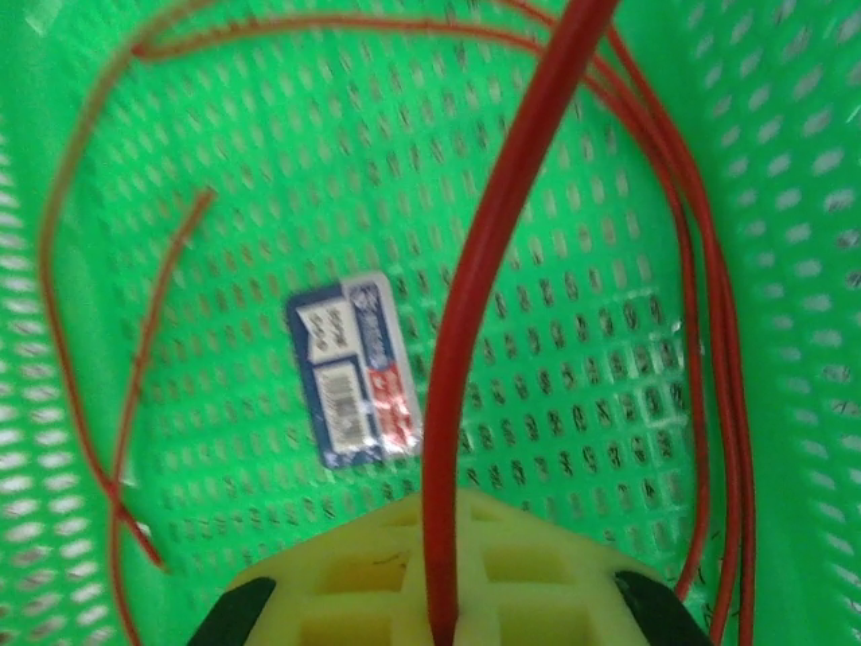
Q: depth from camera for the small label
A: about 15.6 cm
Q: Length of the small label (longest side)?
A: about 5.3 cm
